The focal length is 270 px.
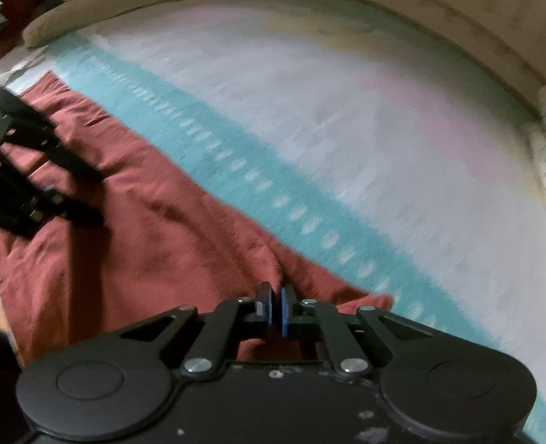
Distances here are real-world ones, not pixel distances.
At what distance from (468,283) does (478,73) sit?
887 mm

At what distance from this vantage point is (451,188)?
256mm

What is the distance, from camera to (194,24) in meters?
0.463

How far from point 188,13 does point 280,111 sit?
1.791 ft

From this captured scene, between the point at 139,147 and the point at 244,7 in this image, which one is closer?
the point at 139,147

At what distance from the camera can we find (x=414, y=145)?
11.44 inches

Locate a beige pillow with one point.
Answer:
(92,15)

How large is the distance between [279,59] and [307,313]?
0.409m

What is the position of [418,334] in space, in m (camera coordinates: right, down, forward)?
(0.044, 0.034, 0.067)

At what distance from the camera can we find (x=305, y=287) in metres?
0.163

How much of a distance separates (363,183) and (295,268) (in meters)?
0.121

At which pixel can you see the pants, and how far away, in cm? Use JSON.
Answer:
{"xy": [146, 247], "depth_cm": 16.4}

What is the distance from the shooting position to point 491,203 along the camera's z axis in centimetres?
25.6

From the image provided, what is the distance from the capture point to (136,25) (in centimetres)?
45.9

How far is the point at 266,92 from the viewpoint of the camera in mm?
310

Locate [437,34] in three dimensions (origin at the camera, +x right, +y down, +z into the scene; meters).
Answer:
(0.655, -0.769, 0.717)

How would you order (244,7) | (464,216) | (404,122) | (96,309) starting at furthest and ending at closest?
1. (244,7)
2. (404,122)
3. (464,216)
4. (96,309)

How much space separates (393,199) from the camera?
0.233 m

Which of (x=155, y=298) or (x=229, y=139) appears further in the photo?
(x=229, y=139)
